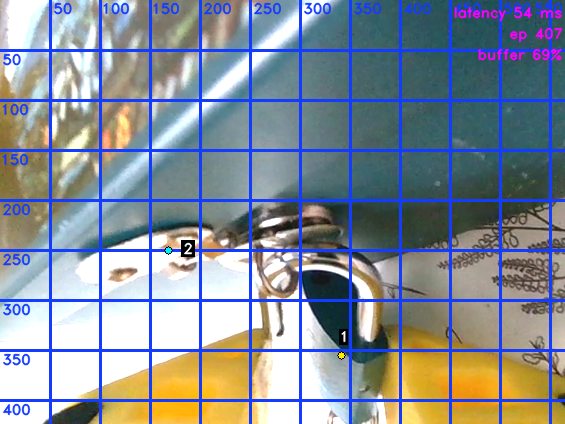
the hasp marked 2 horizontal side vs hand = Left.
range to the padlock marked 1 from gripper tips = 1.1 centimetres.
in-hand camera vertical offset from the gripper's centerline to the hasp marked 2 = 3.8 centimetres up.
